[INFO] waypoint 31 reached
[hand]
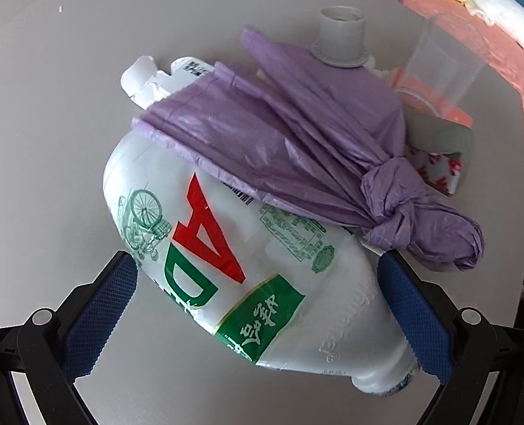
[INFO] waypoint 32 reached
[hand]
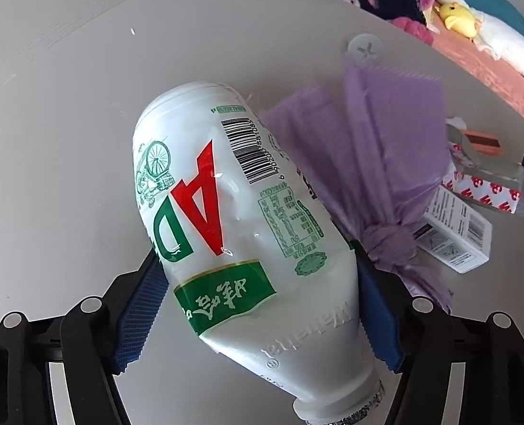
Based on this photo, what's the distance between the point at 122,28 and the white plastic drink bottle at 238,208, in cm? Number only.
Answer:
23.1
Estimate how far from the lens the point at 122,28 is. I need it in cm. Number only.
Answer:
20.8
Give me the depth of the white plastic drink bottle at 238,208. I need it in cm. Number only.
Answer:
9.7
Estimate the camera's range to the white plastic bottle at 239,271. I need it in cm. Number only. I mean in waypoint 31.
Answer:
9.4
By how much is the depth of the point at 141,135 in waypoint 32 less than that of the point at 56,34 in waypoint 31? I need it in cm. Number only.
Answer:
4.5
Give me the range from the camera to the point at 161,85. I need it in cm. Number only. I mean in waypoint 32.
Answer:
18.4
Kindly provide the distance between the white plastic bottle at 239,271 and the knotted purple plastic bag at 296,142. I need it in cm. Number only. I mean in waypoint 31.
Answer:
5.0
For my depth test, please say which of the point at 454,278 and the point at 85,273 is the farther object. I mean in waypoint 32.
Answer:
point at 454,278
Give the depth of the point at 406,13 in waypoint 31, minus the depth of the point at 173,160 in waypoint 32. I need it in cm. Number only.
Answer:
11.5
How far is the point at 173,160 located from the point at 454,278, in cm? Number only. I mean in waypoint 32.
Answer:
17.4
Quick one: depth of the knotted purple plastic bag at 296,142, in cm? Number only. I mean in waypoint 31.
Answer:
10.4
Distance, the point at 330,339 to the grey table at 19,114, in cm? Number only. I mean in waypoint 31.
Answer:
21.0
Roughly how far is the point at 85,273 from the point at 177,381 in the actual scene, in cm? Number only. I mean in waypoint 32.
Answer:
7.0
